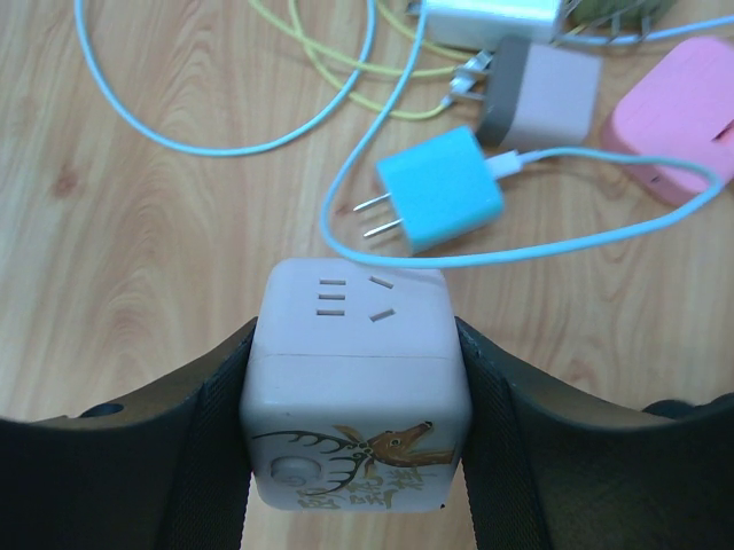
The distance from the camera to the surface at 270,57 is 22.4cm.
Of the surface at 223,393 and the surface at 284,109, the one nearer the lens is the surface at 223,393.
From where the picture was taken, the surface at 189,215 is about 21.4cm away.
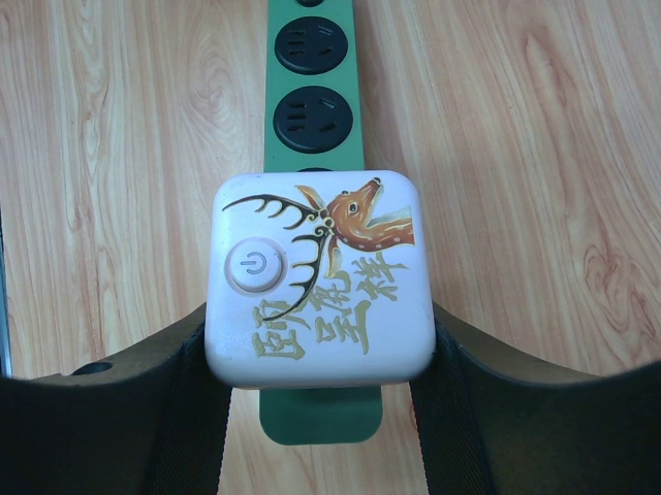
The distance from the camera to the surface at 185,107 is 25.7cm.
Of the surface at 472,389 and the surface at 175,75, the one nearer the lens is the surface at 472,389.
From where the picture was taken, the surface at 391,281 is about 9.6cm away.
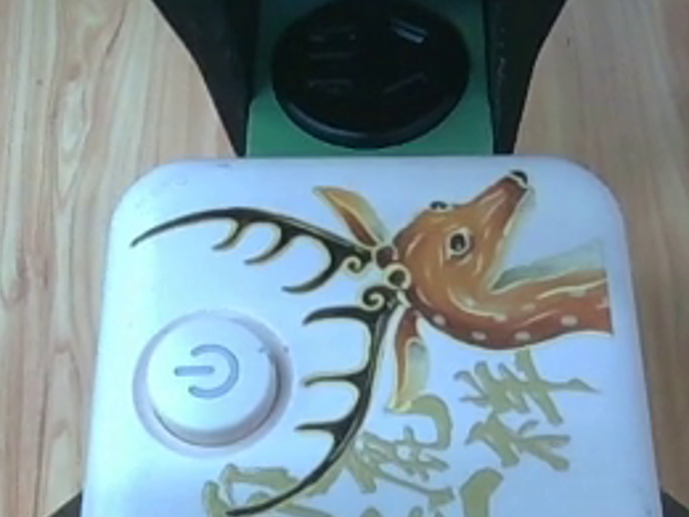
The distance from the camera to the surface at 290,123 is 19.1cm.
Of the surface at 6,499 and the surface at 274,510, the one nearer the lens is the surface at 274,510.
From where the picture was taken, the surface at 144,393 is about 9.9cm away.
